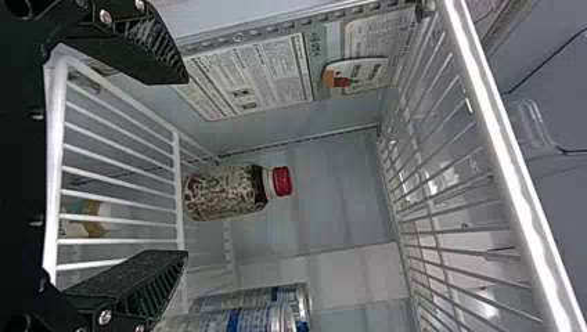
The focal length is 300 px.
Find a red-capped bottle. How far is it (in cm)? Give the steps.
Position in the image: (233, 190)
Opposite edges: (184, 199), (291, 179)
Apparent size = sqrt((291 - 184)**2 + (199 - 179)**2) = 109 px
Real size ~ 12.9 cm
Distance = focal length * real size / apparent size = 300 * 12.9 / 109 = 35.5 cm
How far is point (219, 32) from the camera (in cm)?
24.4
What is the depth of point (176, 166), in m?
0.367
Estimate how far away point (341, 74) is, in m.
0.318
